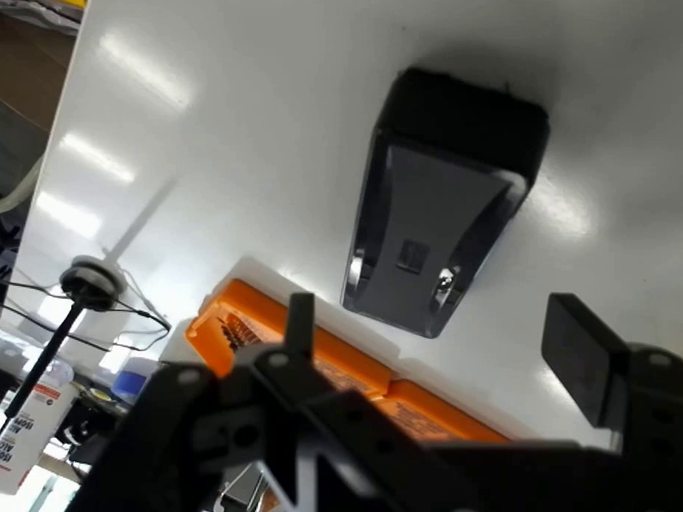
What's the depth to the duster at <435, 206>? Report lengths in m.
Estimated at 0.171 metres.

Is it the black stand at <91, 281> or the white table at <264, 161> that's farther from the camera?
The black stand, I'd say.

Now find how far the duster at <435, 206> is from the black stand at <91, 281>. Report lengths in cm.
Approximately 34.3 centimetres.

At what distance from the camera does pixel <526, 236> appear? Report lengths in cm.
It's about 20.9 centimetres away.

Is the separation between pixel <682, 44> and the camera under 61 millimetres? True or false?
False.

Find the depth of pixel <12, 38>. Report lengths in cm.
Close to 113.1 centimetres.

